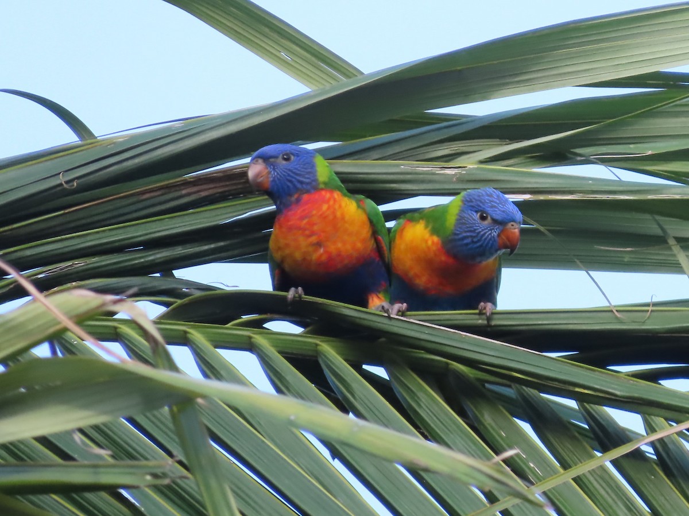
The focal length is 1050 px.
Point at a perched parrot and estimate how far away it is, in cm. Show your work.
Position in the image: (321, 231)
Endpoints: (265, 147), (388, 313)
Apparent size = √((388 - 265)² + (313 - 147)²) = 207 px
Physical size ≈ 15.5 cm
Depth = focal length × physical size / apparent size = 1050 × 15.5 / 207 = 78.6 cm
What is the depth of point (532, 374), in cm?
54.2
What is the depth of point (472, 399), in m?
0.56
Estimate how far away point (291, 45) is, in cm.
70.6
